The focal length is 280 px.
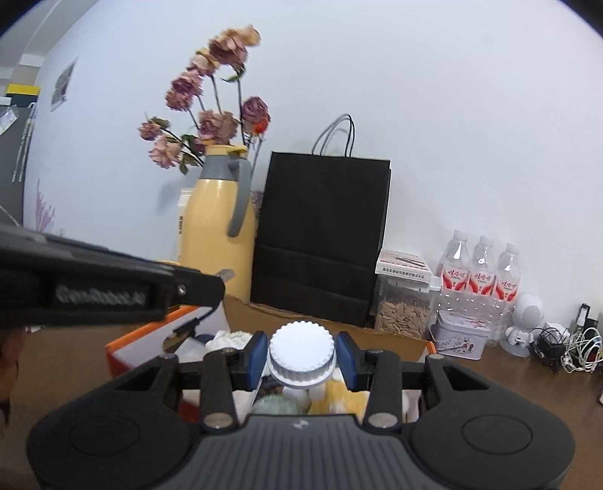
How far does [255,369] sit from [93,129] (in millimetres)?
1434

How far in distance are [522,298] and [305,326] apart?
1.864ft

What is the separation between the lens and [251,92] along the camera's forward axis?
2.084ft

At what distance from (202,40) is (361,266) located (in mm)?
899

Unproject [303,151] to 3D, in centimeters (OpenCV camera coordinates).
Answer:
(0.3, -28.4, 62.4)

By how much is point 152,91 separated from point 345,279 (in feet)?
3.10

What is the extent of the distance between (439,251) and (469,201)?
132mm

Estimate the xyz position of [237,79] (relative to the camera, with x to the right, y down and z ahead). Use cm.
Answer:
(-11.0, -32.8, 38.8)

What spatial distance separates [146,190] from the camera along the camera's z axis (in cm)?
83.0

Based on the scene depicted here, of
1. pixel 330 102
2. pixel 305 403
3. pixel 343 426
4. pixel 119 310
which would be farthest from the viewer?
pixel 330 102

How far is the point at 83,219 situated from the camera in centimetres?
101.9

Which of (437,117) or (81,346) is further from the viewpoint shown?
(437,117)

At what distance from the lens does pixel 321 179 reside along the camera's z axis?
1.711 feet

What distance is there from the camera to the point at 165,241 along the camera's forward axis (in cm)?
82.5

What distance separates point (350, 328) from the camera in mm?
377

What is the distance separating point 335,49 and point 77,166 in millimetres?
1304

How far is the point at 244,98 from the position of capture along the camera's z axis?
64.5 centimetres

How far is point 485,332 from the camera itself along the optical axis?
16.94 inches

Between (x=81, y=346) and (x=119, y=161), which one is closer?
(x=81, y=346)

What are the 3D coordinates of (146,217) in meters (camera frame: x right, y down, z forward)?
(-0.535, -0.187, 0.849)

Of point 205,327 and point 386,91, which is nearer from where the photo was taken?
point 205,327

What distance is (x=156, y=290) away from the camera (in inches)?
3.53

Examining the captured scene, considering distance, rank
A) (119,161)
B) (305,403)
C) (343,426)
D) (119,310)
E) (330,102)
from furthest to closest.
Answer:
(119,161) → (330,102) → (305,403) → (119,310) → (343,426)
